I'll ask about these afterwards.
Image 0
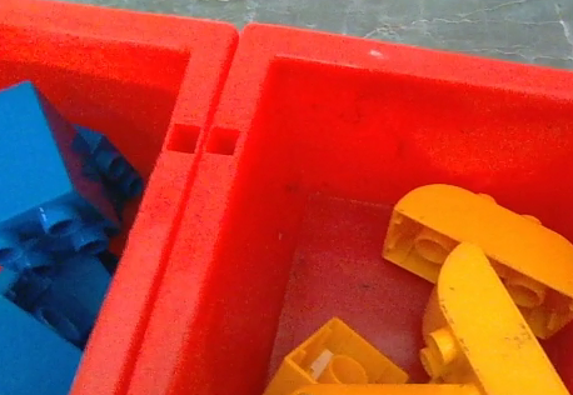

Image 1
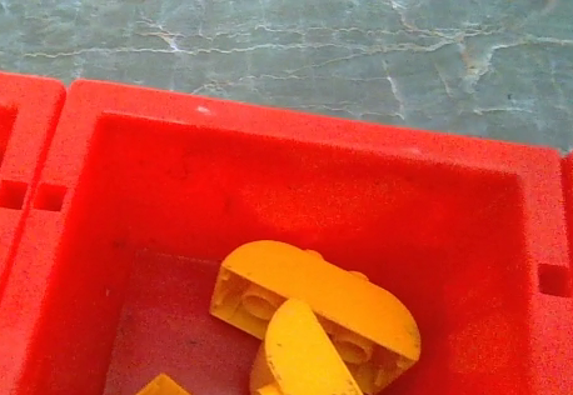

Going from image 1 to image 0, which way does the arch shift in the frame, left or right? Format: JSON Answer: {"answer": "right"}
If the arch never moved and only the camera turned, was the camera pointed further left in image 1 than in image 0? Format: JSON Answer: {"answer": "no"}
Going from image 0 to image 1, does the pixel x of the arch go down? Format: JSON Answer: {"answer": "yes"}
